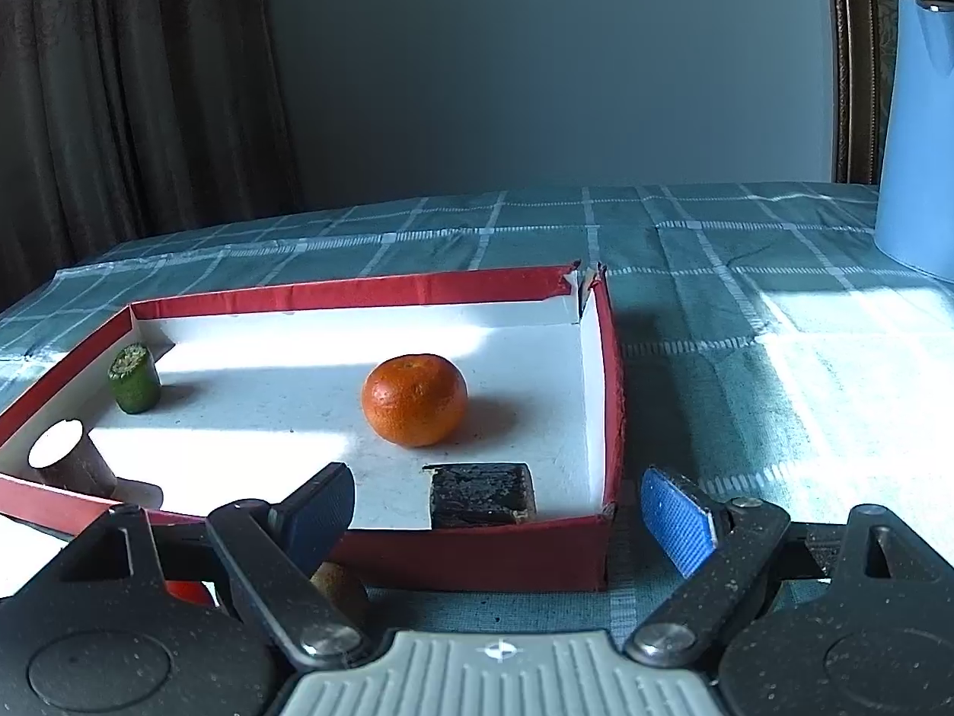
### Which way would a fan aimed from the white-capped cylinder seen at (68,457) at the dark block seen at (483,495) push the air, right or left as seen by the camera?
right

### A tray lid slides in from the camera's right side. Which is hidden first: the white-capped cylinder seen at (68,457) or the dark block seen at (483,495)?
the dark block

